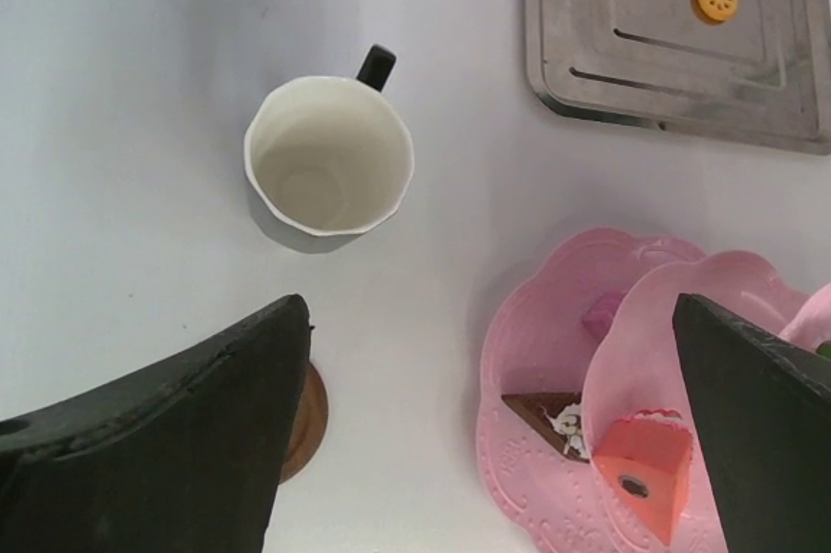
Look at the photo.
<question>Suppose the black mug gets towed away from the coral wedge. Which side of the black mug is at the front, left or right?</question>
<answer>Left</answer>
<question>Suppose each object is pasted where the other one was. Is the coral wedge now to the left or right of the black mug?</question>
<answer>Left</answer>
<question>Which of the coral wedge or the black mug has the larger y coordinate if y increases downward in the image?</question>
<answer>The coral wedge</answer>
